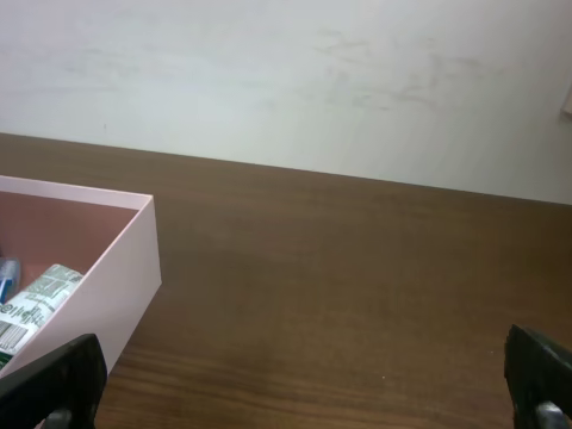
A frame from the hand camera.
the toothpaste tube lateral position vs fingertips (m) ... 0.184 left
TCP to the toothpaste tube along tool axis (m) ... 0.117
